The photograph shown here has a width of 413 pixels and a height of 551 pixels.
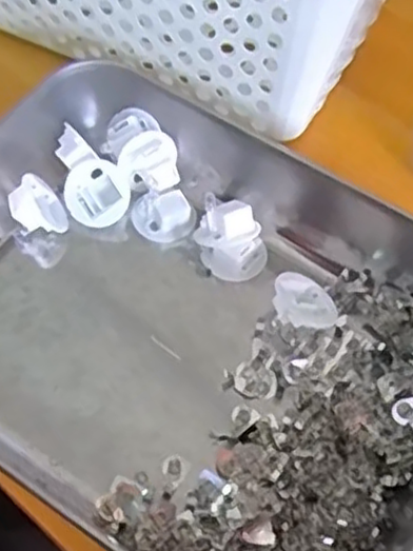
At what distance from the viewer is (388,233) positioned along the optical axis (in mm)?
368

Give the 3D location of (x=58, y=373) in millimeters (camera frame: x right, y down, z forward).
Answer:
(-68, 45, 332)

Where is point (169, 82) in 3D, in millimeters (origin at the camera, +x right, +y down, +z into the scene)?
(-21, -105, 404)

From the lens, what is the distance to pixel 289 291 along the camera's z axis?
0.34m

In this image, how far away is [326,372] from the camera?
1.117 feet

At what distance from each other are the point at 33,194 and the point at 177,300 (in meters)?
0.09

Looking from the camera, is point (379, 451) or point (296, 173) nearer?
point (379, 451)

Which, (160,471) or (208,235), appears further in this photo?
(208,235)

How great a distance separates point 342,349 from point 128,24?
19.6 centimetres

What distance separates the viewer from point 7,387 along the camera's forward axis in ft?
1.06

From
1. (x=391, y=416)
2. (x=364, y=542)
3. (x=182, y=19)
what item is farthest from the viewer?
(x=182, y=19)

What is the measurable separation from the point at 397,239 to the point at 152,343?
5.15 inches

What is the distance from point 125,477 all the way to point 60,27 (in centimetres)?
25.0

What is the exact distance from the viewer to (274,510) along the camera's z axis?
0.976 ft

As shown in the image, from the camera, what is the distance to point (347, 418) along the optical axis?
324mm

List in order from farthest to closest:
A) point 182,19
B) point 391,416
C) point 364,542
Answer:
point 182,19
point 391,416
point 364,542

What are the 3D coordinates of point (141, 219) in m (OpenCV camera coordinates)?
(-0.033, -0.029, 0.378)

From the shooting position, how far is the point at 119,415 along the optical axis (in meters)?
0.32

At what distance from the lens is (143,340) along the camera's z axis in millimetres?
348

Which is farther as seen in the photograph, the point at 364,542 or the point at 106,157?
the point at 106,157

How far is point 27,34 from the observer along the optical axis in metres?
0.43

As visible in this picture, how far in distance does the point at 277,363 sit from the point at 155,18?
0.18 m

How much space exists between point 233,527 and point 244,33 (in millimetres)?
226
